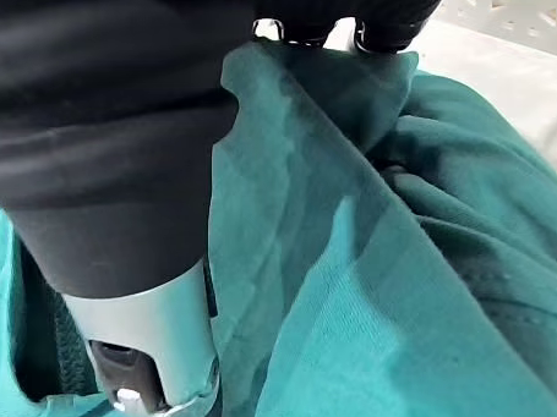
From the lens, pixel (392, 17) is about 8.9 centimetres away.
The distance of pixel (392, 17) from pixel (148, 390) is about 9.5 centimetres.
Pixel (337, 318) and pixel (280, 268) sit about 2.0 centimetres from each other.
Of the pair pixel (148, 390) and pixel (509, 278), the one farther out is pixel (509, 278).
